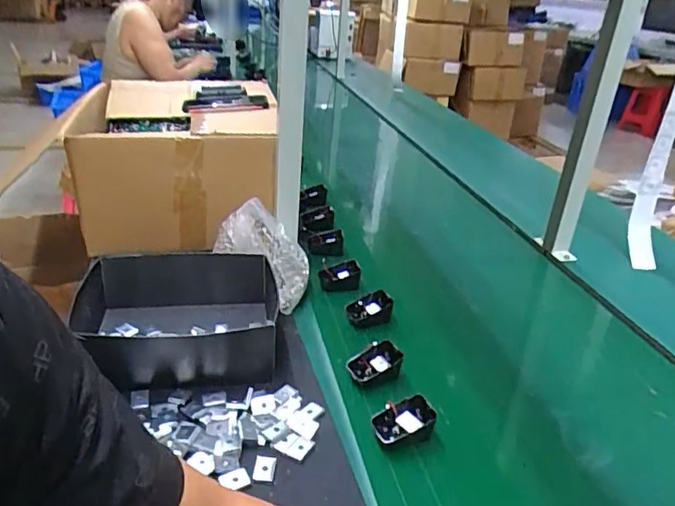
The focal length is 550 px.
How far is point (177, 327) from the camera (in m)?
0.69
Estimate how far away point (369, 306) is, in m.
0.82
